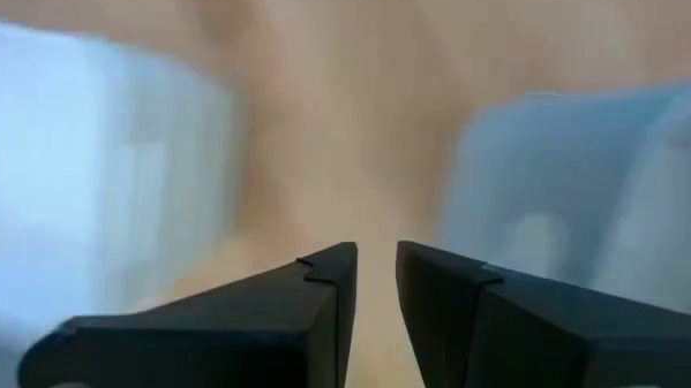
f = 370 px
Give the range difference of the spot at pixel 399,183 relative to the spot at pixel 179,116.
Answer:
6.6 cm
What's the z-distance of the spot at pixel 363,294 from the camera?
Answer:
28.5 cm
Find the depth of the spot at pixel 44,5.
Answer:
30.3 cm
Please determine whether the spot at pixel 489,220 is closer to the camera than the spot at pixel 54,316. Return a boolean.
Answer:
false
What is the distance between the camera and the spot at pixel 368,161?
Answer:
26.9 cm
